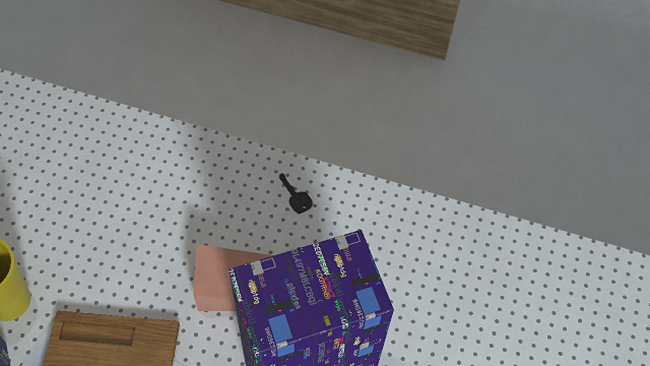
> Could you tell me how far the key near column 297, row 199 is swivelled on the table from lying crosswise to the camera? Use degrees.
57
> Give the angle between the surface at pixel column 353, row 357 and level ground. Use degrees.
90
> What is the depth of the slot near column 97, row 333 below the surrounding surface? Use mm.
5
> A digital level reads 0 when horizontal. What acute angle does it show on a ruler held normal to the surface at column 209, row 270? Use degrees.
70
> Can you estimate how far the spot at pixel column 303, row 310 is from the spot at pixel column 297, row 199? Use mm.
345
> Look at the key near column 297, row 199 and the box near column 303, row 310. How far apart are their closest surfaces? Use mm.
155
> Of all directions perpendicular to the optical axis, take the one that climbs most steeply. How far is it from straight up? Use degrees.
60
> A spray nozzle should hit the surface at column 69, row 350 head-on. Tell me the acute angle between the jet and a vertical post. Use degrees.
0
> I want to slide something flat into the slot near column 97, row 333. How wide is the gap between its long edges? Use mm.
21
